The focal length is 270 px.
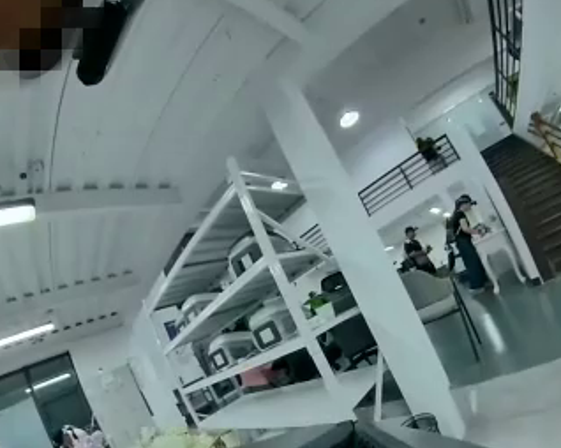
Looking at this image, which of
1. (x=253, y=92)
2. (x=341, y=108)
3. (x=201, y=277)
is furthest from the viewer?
(x=341, y=108)

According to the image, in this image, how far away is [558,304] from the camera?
1.245 metres

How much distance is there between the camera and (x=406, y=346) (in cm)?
125.3

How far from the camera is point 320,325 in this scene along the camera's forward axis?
4.126 ft

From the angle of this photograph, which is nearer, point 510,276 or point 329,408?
point 329,408

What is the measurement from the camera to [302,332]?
112.8 cm

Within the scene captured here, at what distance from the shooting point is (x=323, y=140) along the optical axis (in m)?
1.799

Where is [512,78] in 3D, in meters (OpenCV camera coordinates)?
(3.811, -2.947, 3.563)

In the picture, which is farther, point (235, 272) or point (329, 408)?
point (235, 272)

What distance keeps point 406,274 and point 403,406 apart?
2.840 ft

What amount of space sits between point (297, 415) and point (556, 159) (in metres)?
5.110

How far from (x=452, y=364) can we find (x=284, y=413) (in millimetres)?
1249

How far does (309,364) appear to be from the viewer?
2297mm

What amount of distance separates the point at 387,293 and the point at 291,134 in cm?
117.6

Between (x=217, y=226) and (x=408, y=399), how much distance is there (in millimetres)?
1546

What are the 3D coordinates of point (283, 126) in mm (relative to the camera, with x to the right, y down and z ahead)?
(2, -655, 1849)

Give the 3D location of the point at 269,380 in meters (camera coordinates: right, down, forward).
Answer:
(-0.264, 2.204, 3.474)

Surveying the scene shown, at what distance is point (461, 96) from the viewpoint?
5721 millimetres

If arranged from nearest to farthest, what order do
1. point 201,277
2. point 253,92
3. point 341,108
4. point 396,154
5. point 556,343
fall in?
point 556,343 < point 253,92 < point 201,277 < point 341,108 < point 396,154

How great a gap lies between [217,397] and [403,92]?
8.041 metres

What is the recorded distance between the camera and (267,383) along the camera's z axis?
349.1 cm

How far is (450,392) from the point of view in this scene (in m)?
1.132

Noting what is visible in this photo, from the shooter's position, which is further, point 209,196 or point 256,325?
point 209,196
